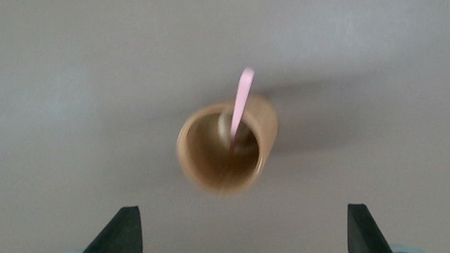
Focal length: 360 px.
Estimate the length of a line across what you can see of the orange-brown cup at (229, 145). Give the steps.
Actual size ≈ 8.1 cm
Edges: (219, 103), (241, 190)
Apparent size = √((241 - 219)² + (190 - 103)²) = 90 px
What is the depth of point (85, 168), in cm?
47.6
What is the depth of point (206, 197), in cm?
46.1
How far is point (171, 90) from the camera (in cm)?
45.6
